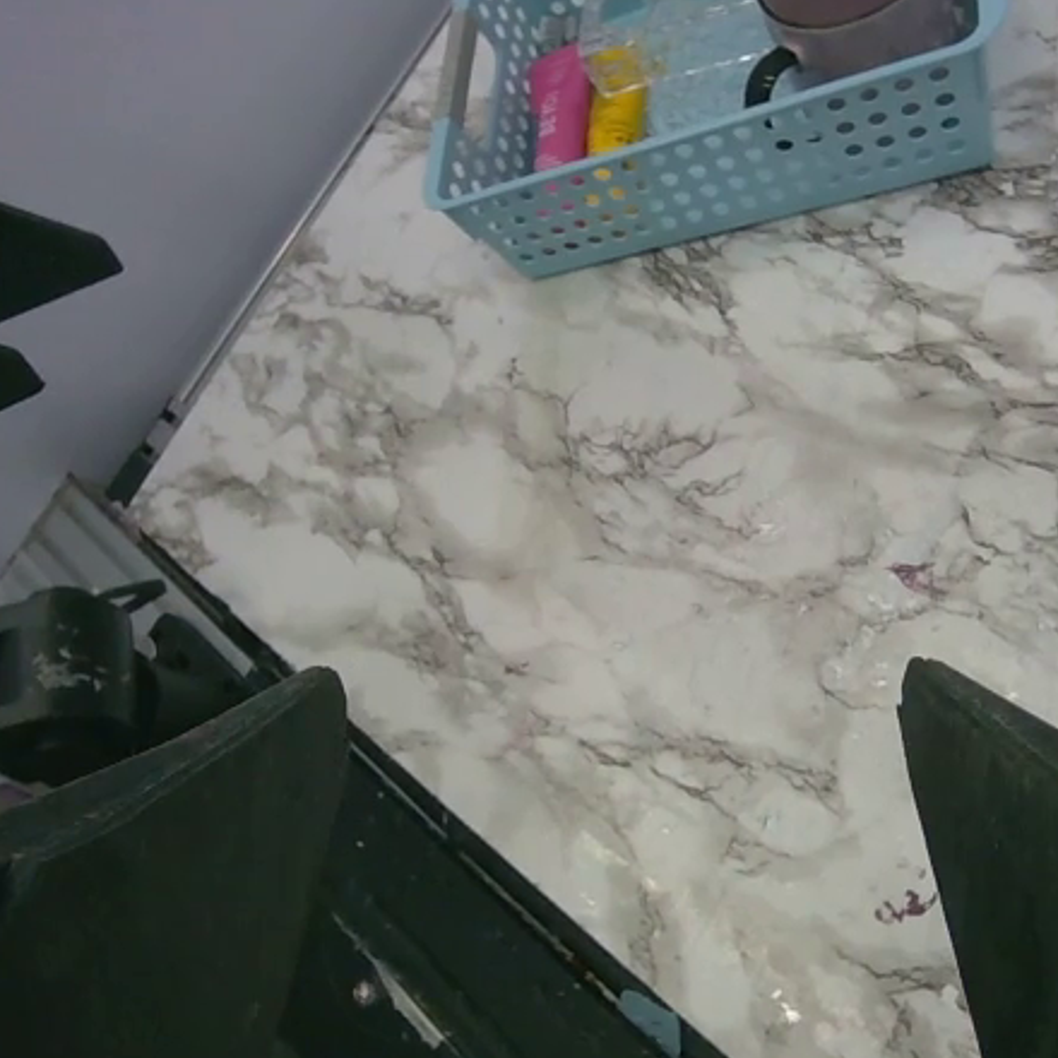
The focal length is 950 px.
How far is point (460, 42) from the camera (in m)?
0.531
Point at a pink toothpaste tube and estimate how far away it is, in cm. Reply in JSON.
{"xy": [559, 75], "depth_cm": 56.8}
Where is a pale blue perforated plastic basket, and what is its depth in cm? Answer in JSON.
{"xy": [900, 123], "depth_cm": 42.6}
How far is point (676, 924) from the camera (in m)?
0.402
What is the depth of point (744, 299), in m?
0.493
